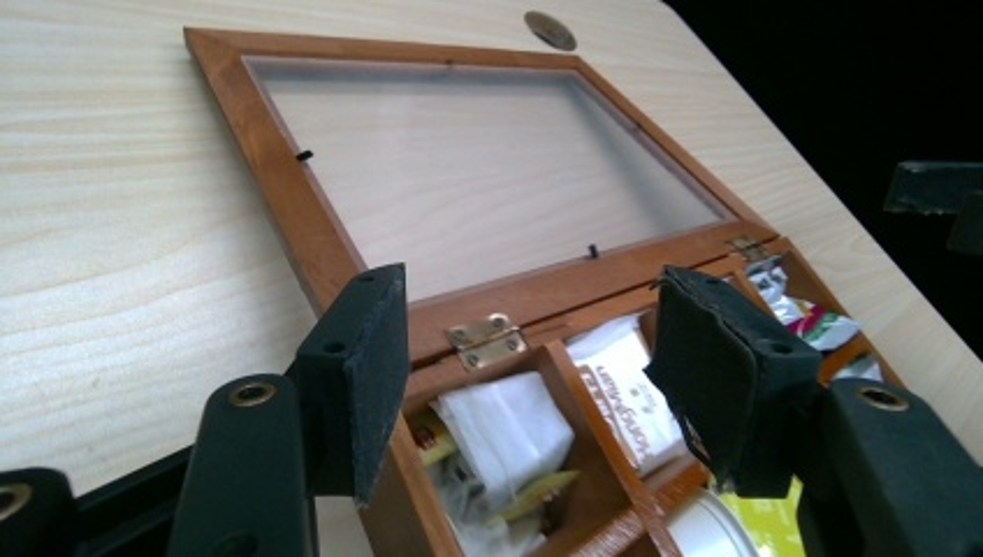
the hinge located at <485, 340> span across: 1.5cm
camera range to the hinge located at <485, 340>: 16.1cm
